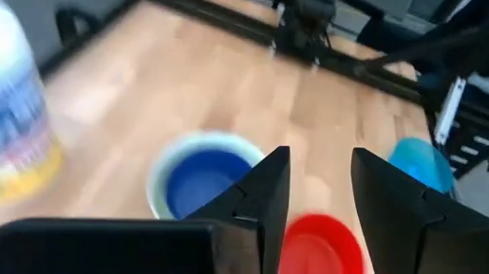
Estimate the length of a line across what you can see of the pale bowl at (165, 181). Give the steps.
True size ≈ 14.3 cm
Edges: (149, 202), (239, 137)
Apparent size = √((239 - 149)² + (202 - 137)²) = 111 px
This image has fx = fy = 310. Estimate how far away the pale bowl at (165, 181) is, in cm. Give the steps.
Distance from the camera = focal length × true size / apparent size = 310 × 14.3 / 111 = 39.9 cm
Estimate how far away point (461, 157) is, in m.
0.896
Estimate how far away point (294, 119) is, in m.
0.597
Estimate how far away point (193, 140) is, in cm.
41.7
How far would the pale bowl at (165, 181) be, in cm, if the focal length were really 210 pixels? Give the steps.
Distance from the camera = focal length × true size / apparent size = 210 × 14.3 / 111 = 27.1 cm
